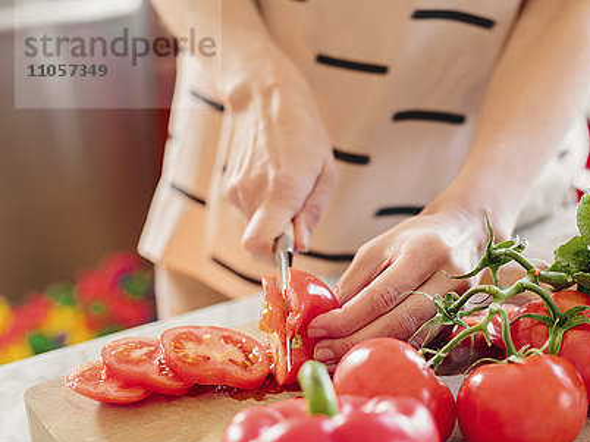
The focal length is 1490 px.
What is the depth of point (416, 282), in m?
0.88
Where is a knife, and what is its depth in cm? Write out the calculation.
Position in the image: (283, 267)
Opposite edges: (288, 225), (288, 370)
Apparent size = 370 - 225 = 145 px
Physical size ~ 8.9 cm
Depth = focal length * physical size / apparent size = 1490 * 8.9 / 145 = 91.5 cm
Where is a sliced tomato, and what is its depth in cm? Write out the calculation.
Position in the image: (292, 320)
Opposite edges: (281, 383), (301, 272)
Apparent size = sqrt((301 - 281)**2 + (383 - 272)**2) = 113 px
Physical size ~ 6.6 cm
Depth = focal length * physical size / apparent size = 1490 * 6.6 / 113 = 87.0 cm
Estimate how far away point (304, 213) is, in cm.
95.2
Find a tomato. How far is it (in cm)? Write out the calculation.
Position in the image: (521, 410)
Opposite edges: (460, 425), (586, 394)
Apparent size = sqrt((586 - 460)**2 + (425 - 394)**2) = 130 px
Physical size ~ 6.7 cm
Depth = focal length * physical size / apparent size = 1490 * 6.7 / 130 = 76.8 cm
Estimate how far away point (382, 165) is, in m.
1.11
